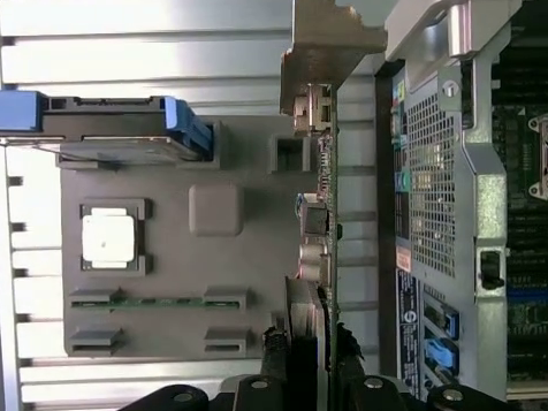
> Of the surface at [165, 67] and the surface at [326, 397], which one is farther from the camera? Reply in plain English.
That's the surface at [165, 67].
> What's the distance to the surface at [448, 343] from the camera position? Reply in plain English.
The camera is 10.3 inches from the surface at [448, 343].
> Tell me the distance from the viewpoint to the surface at [130, 367]. Reply in plain English.
Roughly 15.8 inches from the viewpoint.
> I'd like the distance from the camera to the surface at [51, 255]. Reply in plain English.
Around 15.7 inches.
